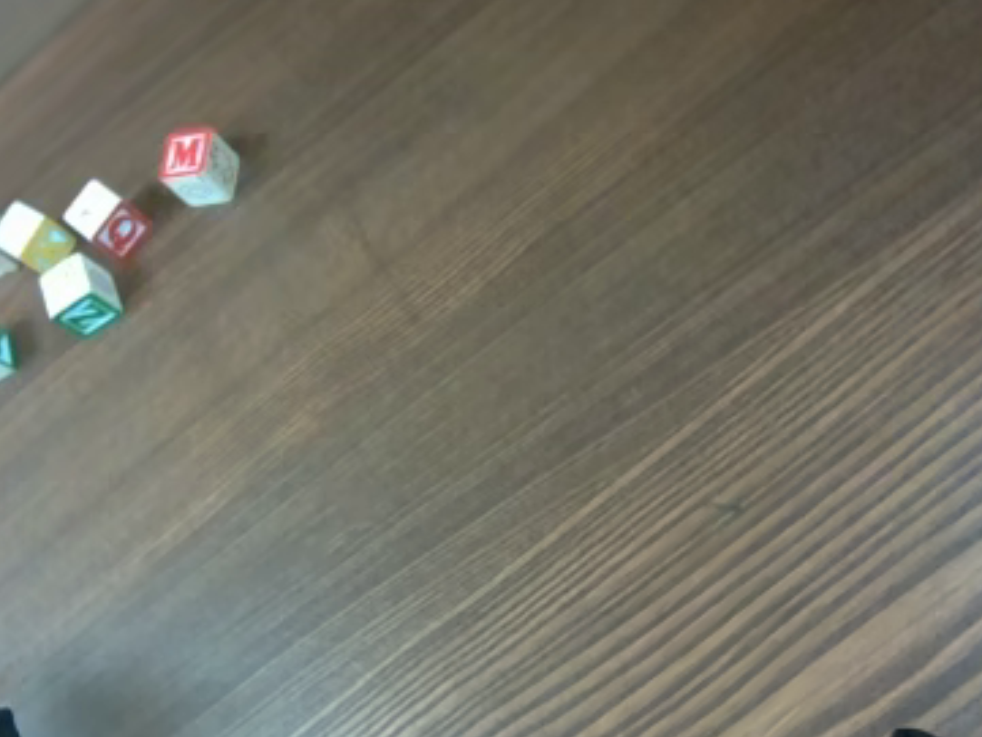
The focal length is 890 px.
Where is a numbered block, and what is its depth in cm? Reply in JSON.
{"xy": [199, 161], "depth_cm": 48.4}
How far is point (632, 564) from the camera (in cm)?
37.6
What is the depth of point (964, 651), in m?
0.327
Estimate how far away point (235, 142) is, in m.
0.519
